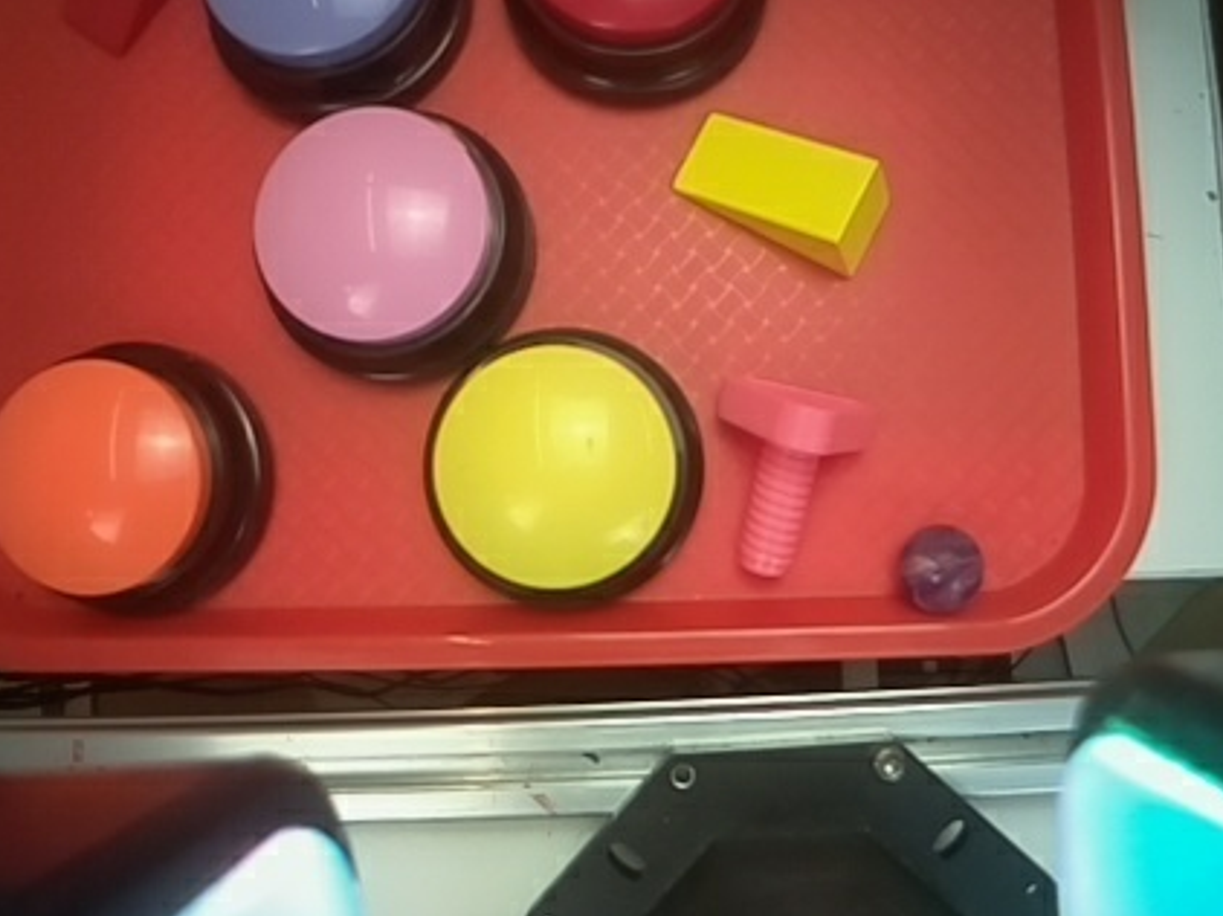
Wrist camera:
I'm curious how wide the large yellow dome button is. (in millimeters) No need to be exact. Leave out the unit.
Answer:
81
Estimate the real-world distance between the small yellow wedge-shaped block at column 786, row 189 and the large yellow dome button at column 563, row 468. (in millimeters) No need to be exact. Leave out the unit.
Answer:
109
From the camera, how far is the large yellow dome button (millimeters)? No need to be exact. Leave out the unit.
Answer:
276
